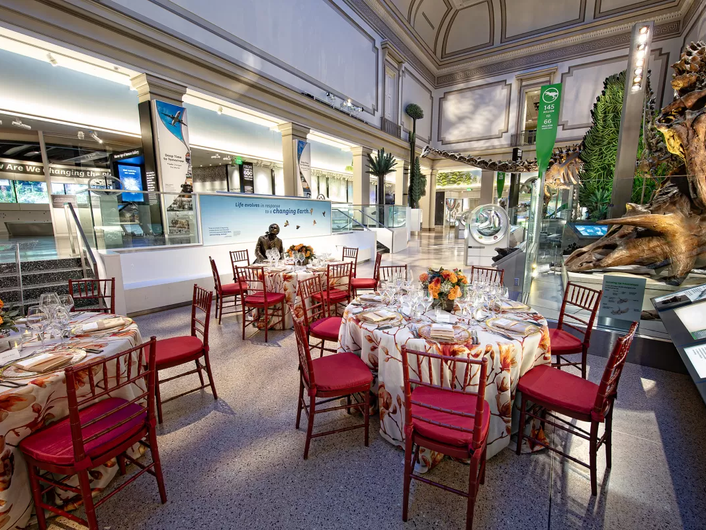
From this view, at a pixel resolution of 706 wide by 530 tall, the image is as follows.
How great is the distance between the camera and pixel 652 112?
6.88 meters

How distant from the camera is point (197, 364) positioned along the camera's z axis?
2.68 metres

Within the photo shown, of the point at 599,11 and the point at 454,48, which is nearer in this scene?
the point at 599,11

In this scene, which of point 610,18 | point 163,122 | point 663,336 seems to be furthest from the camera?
point 610,18

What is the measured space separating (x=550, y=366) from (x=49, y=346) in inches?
128

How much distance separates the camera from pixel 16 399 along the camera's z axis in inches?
55.8

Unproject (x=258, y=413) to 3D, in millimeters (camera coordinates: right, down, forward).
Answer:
(-769, 1208, 2444)

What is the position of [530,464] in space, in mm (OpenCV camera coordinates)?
(1147, 1282, 1888)

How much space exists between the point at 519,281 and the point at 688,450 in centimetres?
349

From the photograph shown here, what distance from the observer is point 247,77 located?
25.7 feet

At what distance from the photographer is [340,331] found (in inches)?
98.5

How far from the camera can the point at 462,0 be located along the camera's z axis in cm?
1583

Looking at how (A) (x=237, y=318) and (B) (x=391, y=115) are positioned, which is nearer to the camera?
(A) (x=237, y=318)

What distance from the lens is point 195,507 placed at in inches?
65.6

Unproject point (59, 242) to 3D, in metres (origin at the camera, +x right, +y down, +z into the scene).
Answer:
(-6.70, -0.51, 6.95)

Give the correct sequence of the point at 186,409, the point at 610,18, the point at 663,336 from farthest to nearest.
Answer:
the point at 610,18, the point at 663,336, the point at 186,409

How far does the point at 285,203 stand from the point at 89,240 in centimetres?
358

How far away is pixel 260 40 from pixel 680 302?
1008cm

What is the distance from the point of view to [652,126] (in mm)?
5989

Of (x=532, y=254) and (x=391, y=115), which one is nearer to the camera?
(x=532, y=254)

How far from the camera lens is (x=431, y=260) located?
30.7 ft

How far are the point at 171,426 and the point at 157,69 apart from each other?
7026 mm

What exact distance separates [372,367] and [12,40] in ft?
25.9
